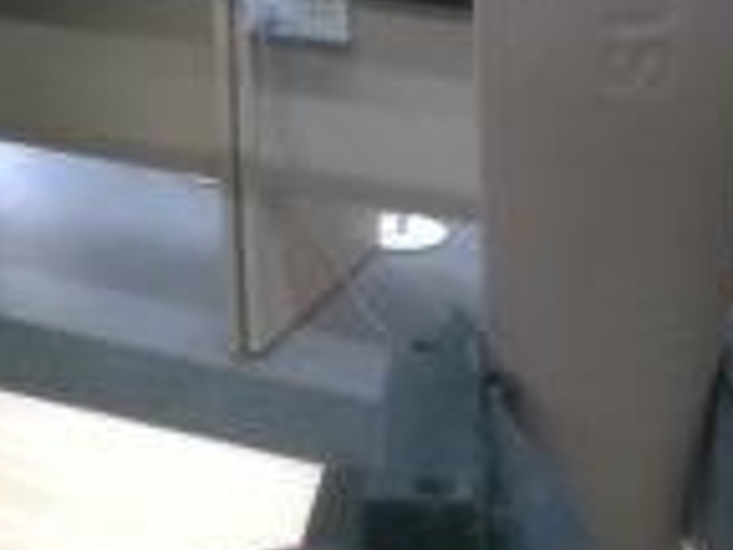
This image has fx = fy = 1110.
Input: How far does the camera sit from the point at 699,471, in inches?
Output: Looks like 3.8 inches.
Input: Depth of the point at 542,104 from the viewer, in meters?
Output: Somewhere near 0.081 meters.
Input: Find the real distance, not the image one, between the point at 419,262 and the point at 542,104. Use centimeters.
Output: Around 233.2 centimeters, point to point.
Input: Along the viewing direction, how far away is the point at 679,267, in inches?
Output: I'd say 3.3 inches.
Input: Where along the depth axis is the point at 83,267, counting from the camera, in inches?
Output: That's 94.6 inches.
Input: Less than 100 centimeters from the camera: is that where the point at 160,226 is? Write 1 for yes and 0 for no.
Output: 0
